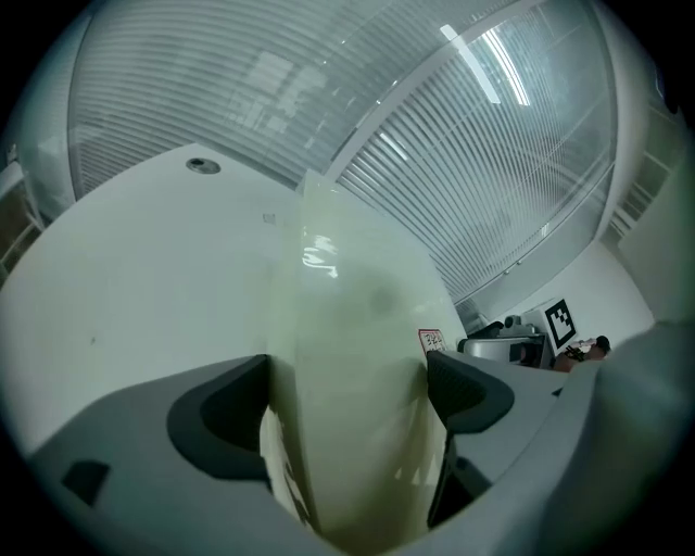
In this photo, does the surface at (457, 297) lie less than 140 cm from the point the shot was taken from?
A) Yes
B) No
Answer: A
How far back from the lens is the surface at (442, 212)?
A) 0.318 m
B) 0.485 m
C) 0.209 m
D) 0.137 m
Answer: B
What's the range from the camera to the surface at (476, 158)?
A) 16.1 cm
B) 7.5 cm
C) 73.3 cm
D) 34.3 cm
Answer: D
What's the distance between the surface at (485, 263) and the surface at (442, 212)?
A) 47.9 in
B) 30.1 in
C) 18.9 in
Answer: C
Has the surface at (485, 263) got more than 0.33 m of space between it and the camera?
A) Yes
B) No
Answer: A
